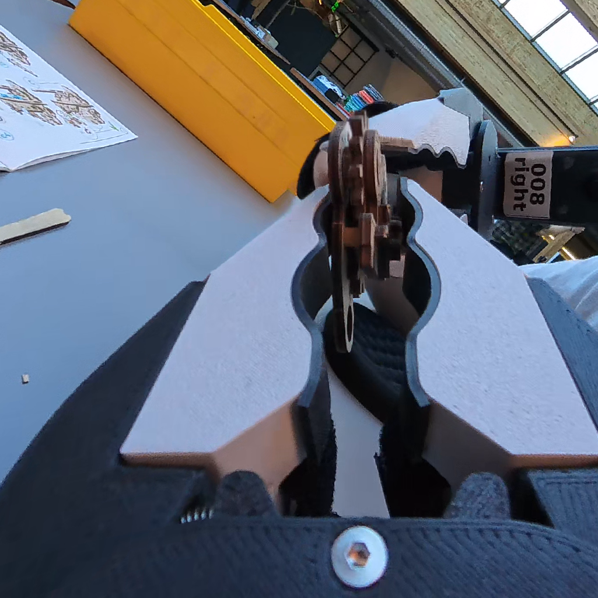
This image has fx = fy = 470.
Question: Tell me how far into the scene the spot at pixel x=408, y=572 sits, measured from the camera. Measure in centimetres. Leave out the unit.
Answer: 5.3

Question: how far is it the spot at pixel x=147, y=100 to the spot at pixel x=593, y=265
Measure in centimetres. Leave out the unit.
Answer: 46.9

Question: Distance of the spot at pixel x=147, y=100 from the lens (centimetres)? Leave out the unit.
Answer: 47.3

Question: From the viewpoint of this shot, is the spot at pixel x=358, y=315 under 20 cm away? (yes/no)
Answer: no

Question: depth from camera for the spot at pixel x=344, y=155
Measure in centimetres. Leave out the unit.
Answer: 11.2

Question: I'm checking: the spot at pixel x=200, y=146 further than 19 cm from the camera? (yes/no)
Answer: yes

